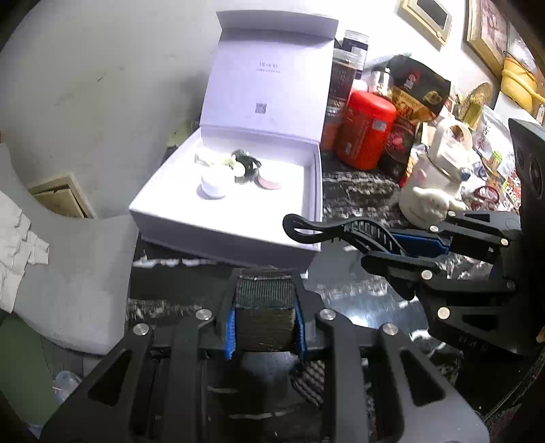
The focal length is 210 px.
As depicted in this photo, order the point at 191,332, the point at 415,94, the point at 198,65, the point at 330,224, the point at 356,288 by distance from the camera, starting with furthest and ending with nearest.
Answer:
the point at 198,65
the point at 415,94
the point at 356,288
the point at 330,224
the point at 191,332

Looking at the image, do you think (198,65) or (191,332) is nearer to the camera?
(191,332)

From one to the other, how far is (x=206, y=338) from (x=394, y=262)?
4.46 inches

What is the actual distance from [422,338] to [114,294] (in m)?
0.690

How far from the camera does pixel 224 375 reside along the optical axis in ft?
0.524

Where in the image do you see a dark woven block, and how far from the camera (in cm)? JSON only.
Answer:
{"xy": [264, 308], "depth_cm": 8.3}

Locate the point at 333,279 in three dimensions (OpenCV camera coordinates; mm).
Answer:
(84, 76, 241)

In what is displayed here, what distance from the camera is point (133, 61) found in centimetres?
32.8

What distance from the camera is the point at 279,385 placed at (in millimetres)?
157

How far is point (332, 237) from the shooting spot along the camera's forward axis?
0.130 metres

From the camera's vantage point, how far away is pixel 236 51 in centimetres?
30.7

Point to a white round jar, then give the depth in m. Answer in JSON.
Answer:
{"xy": [213, 185], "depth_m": 0.290}

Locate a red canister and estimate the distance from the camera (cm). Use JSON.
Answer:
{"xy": [367, 136], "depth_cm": 34.9}

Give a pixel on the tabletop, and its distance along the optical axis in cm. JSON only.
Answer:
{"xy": [357, 293], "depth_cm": 23.1}

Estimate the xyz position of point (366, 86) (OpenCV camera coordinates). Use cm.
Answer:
(23.1, -30.3, 37.0)

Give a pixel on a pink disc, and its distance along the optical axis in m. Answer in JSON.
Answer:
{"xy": [269, 183], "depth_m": 0.326}

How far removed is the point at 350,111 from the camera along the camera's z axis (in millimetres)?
347

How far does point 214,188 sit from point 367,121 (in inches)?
11.84

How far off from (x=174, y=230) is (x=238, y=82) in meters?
0.289

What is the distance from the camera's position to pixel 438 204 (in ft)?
0.784

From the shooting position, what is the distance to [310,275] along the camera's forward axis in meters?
0.245

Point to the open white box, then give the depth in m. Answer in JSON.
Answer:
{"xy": [221, 235], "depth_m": 0.211}

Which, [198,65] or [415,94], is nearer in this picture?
[415,94]
